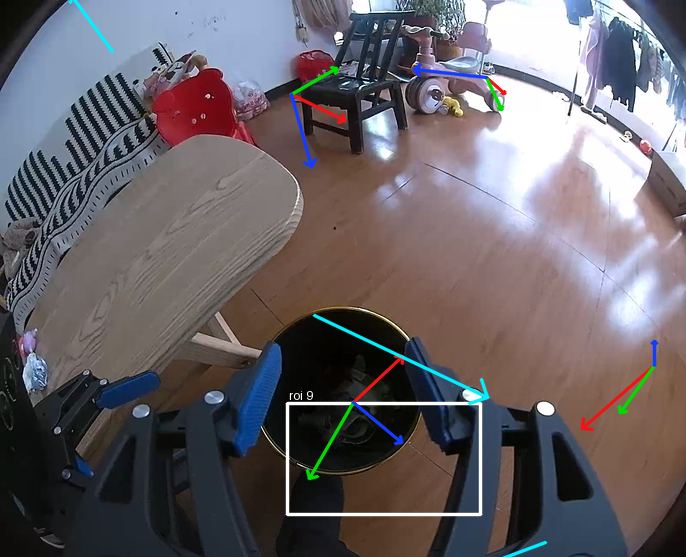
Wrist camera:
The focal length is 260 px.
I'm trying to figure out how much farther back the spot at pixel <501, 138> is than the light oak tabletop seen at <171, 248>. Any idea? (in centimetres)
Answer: 77.9cm
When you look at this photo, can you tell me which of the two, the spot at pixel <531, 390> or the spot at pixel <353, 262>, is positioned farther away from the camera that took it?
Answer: the spot at pixel <353, 262>
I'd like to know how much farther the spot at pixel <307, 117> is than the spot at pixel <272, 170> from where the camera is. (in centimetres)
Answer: 85.4cm
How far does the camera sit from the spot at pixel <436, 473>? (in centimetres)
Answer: 44.1cm
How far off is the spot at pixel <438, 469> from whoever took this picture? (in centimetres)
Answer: 44.5cm
